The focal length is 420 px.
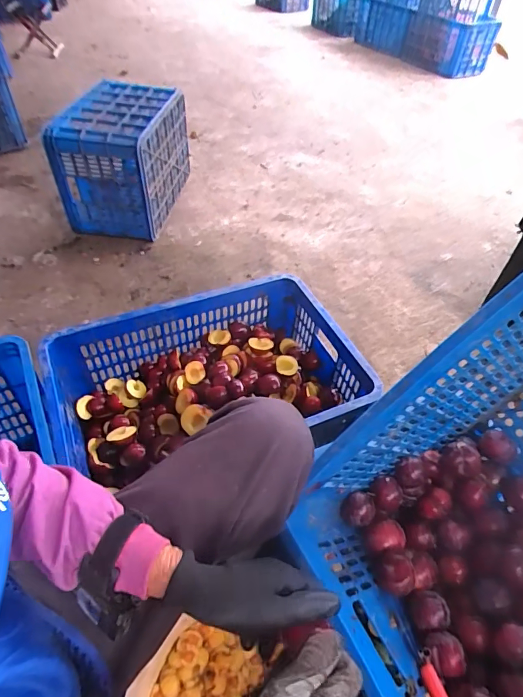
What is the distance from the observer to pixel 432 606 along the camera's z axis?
55.4 cm

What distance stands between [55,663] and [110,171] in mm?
1331

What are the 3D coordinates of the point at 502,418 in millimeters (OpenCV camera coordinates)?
(387, 113, 679)

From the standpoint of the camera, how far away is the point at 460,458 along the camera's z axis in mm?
623

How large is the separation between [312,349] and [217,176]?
1295 mm

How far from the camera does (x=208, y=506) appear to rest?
1.459 feet

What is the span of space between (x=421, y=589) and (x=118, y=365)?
683mm

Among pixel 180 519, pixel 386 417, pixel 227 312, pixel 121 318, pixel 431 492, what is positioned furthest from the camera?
pixel 227 312

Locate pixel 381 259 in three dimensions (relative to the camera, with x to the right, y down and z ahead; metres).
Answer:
(0.426, -0.317, 1.507)

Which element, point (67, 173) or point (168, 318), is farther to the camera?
point (67, 173)

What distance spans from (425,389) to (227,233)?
1225mm

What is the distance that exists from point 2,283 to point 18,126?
1.063 m

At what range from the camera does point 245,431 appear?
0.469 meters

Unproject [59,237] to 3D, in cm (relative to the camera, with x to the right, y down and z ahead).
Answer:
(-73.1, -40.4, 153.4)

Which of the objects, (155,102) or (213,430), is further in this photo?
(155,102)

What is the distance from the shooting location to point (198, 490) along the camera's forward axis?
45.0cm

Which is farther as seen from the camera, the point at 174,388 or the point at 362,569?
the point at 174,388

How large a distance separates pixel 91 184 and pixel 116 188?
0.085 meters

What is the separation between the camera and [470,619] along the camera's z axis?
0.535 meters

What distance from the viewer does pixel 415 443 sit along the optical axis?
2.103 ft

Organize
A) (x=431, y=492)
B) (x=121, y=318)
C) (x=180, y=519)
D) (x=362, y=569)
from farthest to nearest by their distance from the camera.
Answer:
1. (x=121, y=318)
2. (x=431, y=492)
3. (x=362, y=569)
4. (x=180, y=519)

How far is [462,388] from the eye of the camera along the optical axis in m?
0.565

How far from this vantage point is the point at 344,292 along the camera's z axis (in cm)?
139.2
